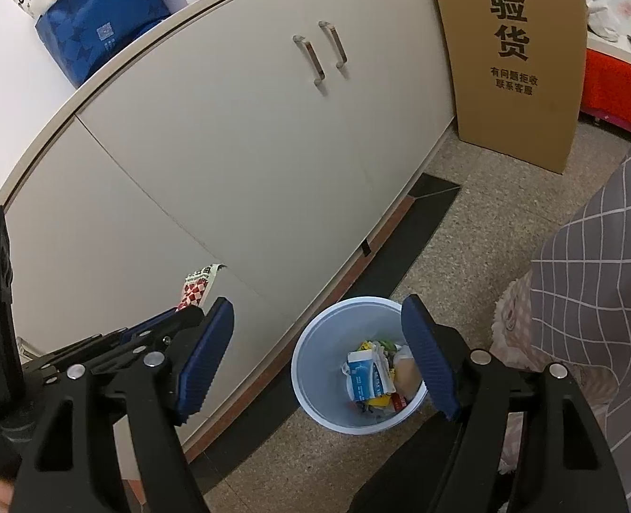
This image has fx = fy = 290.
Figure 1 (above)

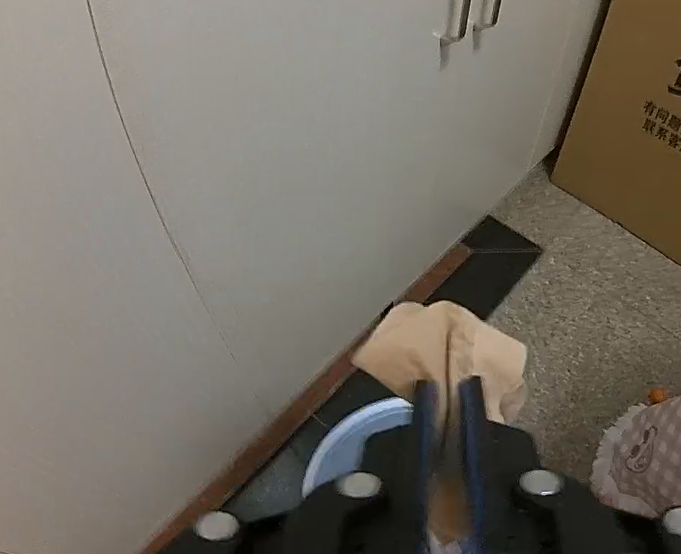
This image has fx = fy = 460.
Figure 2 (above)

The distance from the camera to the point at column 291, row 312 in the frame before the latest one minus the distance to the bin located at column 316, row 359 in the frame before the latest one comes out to 0.162 m.
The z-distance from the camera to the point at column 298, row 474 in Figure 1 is 0.609 m.
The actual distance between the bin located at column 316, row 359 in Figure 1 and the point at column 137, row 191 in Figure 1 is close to 0.447 m.
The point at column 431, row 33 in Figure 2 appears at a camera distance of 0.435 m.
